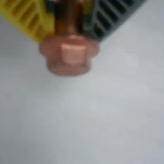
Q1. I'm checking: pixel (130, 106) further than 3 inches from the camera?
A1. yes

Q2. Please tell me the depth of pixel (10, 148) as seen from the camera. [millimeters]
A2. 145 millimeters

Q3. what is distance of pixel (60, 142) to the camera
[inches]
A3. 5.9 inches

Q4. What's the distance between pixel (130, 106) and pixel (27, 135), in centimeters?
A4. 10.8 centimeters

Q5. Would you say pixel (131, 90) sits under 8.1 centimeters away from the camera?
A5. no

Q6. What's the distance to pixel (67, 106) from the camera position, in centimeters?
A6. 16.3 centimeters

